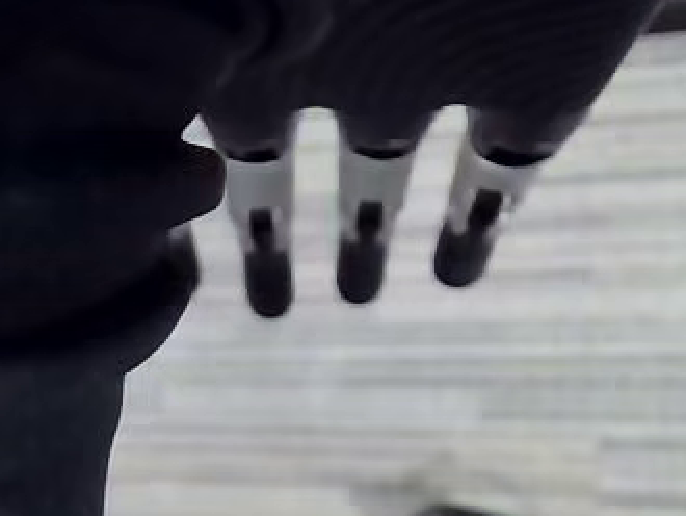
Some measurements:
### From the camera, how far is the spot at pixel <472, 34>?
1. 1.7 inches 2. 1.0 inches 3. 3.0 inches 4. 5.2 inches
3

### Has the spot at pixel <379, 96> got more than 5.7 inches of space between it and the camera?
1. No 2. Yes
1

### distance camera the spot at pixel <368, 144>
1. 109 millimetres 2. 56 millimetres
1

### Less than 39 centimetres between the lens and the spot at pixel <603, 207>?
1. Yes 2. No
2

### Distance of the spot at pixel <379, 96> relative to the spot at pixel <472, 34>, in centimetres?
1.5 centimetres

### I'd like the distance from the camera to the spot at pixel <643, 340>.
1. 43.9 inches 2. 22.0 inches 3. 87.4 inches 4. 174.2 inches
2

